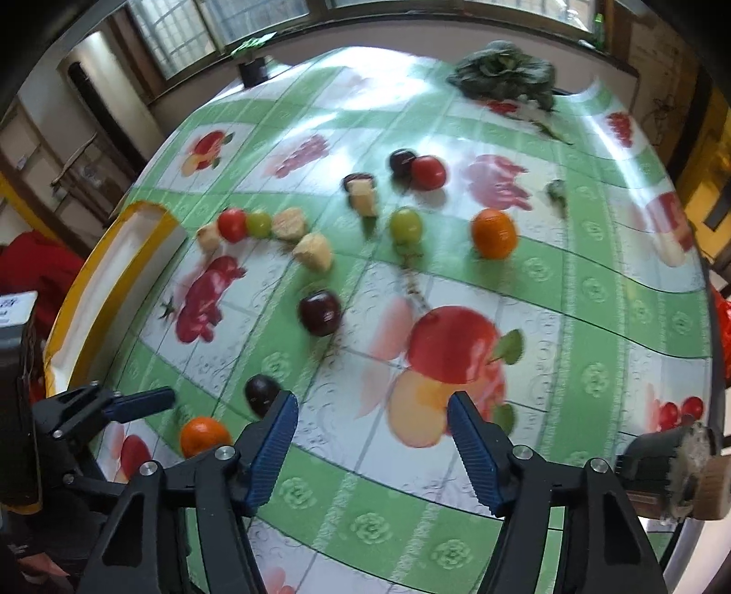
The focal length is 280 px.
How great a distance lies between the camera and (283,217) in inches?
8.59

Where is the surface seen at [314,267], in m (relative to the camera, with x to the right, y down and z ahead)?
(-0.038, -0.041, 0.197)

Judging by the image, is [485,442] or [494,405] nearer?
[485,442]

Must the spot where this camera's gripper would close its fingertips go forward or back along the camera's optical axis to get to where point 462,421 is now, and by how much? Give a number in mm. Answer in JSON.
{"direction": "back", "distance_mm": 33}

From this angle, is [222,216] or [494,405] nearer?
[494,405]

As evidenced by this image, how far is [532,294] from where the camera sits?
168mm

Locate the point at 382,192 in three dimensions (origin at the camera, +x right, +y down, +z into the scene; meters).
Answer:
(0.013, -0.116, 0.229)

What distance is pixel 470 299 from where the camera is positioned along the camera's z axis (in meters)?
0.176

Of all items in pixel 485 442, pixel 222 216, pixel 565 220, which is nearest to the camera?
pixel 485 442

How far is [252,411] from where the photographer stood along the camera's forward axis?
0.512 ft

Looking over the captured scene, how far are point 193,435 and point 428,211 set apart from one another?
234 mm

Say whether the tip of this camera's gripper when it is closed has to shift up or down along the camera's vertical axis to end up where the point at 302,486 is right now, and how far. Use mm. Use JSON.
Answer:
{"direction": "down", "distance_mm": 60}

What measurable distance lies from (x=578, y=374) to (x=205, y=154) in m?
0.506

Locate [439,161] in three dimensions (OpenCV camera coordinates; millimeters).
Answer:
(60, -136, 203)

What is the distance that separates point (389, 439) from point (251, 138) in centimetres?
41.5

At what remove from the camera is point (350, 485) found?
142 millimetres

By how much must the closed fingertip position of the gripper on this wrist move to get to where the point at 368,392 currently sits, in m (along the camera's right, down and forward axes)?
(-0.001, 0.004, 0.034)

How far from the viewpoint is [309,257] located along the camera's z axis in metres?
0.189

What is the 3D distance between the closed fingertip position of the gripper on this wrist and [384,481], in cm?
5.4

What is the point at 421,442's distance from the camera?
14.7 centimetres

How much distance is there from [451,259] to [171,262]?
28.4 centimetres

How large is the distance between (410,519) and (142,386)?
0.244 m

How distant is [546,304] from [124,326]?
1.270 ft

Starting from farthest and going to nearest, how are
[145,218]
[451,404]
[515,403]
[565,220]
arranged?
[145,218] → [565,220] → [515,403] → [451,404]

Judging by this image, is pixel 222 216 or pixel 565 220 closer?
pixel 565 220

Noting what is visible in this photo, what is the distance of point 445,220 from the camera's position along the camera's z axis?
0.206m

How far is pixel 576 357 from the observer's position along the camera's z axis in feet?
0.477
